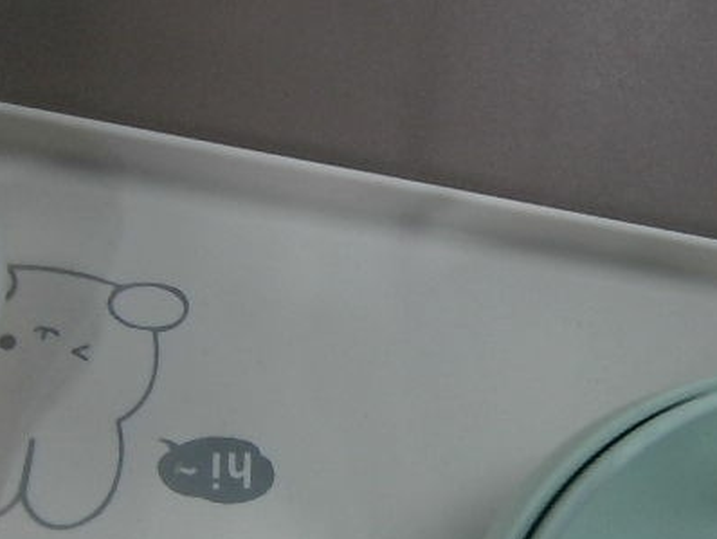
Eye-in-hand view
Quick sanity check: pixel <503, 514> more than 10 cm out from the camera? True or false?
True
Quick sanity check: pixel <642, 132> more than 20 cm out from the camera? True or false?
True
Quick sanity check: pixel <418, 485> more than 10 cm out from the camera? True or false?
True
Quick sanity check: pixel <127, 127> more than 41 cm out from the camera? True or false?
False
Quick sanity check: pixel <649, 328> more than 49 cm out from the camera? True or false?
False
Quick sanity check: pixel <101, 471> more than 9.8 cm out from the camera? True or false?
True
